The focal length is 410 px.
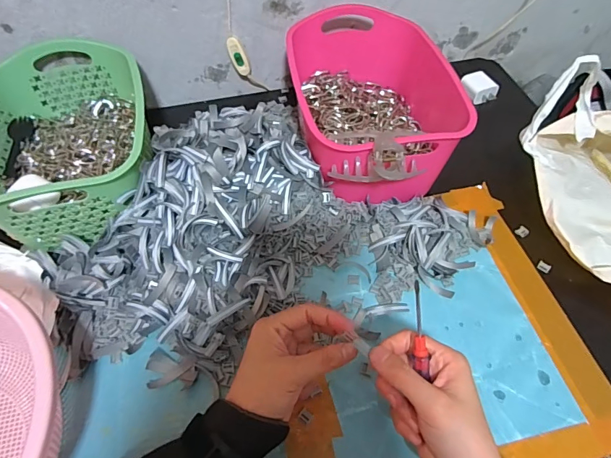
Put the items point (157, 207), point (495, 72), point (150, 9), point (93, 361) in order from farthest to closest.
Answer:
point (495, 72)
point (150, 9)
point (157, 207)
point (93, 361)

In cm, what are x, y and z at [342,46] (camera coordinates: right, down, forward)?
(5.5, -27.2, 60.5)

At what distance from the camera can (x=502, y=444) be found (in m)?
0.366

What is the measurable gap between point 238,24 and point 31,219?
37.8cm

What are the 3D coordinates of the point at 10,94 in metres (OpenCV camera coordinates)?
(-0.389, -0.177, 0.547)

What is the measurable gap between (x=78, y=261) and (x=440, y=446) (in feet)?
1.327

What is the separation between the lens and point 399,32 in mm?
581

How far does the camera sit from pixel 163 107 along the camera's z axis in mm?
671

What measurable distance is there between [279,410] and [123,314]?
22.4 cm

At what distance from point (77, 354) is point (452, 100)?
50.2cm

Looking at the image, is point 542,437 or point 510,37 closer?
point 542,437

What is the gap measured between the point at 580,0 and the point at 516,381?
2.225ft

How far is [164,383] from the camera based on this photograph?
1.308ft

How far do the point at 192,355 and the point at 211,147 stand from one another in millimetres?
228

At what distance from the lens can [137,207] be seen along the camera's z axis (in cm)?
45.3

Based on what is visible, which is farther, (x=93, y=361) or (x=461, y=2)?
(x=461, y=2)

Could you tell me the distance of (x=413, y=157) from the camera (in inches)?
17.21

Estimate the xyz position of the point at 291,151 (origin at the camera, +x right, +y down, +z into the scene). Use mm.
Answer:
(-17, -92, 484)

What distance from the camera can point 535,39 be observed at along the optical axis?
737mm

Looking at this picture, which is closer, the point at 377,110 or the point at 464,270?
the point at 464,270

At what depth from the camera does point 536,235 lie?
1.631 feet

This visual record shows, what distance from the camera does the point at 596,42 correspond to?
2.538 ft

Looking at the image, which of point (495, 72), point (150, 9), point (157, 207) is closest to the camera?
point (157, 207)
